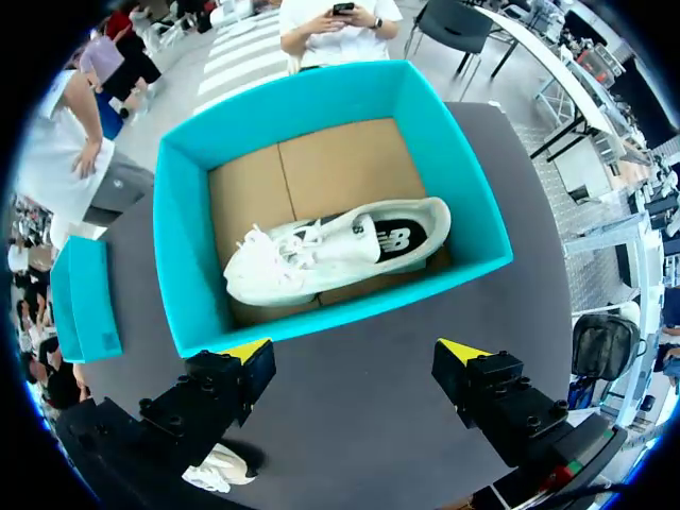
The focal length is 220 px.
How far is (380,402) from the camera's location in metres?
0.307

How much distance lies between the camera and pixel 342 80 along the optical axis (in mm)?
231

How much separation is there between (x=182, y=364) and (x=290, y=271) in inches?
12.91

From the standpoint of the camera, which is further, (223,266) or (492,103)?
(492,103)

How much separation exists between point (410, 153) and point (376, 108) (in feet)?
0.320

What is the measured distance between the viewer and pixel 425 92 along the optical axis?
21.7 centimetres

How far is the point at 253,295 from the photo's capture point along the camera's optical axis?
0.247 meters

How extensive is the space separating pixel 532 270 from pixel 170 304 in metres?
0.566

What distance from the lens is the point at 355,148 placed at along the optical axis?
0.335 metres

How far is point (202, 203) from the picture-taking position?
294 mm

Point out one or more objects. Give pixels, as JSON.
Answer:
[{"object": "teal shoebox", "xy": [340, 310]}]

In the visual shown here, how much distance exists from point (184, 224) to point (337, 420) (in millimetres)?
378

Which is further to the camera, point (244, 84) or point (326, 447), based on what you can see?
point (244, 84)

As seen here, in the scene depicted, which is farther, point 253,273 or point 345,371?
point 345,371

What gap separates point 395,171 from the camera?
33.5 cm

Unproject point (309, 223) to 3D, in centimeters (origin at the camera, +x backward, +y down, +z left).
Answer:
(-25.8, -4.5, 5.3)

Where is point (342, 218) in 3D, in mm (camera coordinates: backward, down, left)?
(-229, -45, 13)

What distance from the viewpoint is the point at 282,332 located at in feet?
0.587
